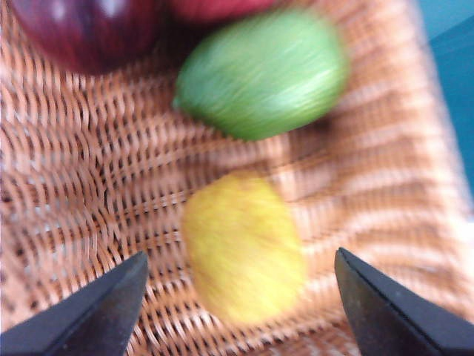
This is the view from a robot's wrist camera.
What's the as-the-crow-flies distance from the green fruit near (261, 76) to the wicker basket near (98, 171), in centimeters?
~10.5 centimeters
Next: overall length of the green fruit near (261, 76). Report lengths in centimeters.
~8.4 centimeters
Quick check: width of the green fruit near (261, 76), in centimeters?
~5.3 centimeters
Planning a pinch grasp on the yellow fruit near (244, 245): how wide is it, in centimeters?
~5.2 centimeters
